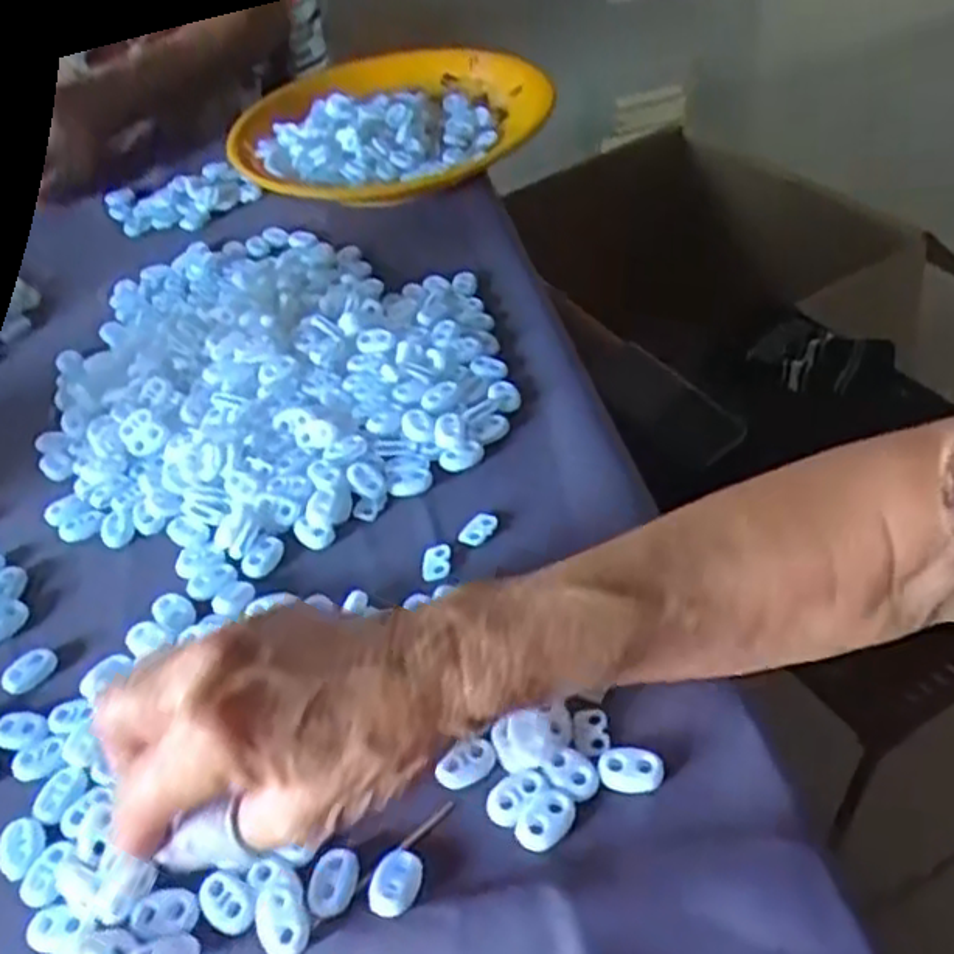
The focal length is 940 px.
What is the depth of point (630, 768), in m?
0.330
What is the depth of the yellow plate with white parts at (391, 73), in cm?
71.0
